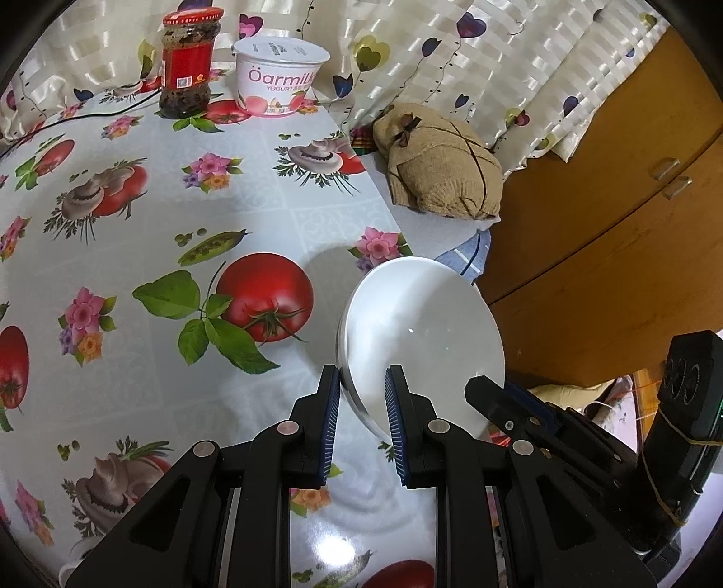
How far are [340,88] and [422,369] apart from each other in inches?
16.22

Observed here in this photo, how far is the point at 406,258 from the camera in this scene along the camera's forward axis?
0.158 m

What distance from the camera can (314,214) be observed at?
227 mm

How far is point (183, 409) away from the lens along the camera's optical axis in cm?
13.5

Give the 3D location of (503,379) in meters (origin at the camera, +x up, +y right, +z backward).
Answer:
(-0.048, 0.090, -0.154)

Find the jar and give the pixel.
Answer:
(187, 64)

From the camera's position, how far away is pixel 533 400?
0.449ft

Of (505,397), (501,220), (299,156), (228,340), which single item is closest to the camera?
(505,397)

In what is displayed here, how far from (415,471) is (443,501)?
0.013m

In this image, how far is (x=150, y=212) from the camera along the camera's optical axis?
170mm

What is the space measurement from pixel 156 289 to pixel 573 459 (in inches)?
10.04

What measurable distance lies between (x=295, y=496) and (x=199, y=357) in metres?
0.106

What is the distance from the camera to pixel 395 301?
171mm

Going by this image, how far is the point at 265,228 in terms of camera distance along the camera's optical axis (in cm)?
20.4

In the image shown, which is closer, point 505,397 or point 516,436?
point 516,436

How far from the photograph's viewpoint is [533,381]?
806mm

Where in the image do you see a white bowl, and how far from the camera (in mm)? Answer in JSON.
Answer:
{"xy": [424, 335], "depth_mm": 180}

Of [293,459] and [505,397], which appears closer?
[293,459]

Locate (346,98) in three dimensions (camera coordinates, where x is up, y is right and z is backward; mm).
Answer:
(342, -21, -371)
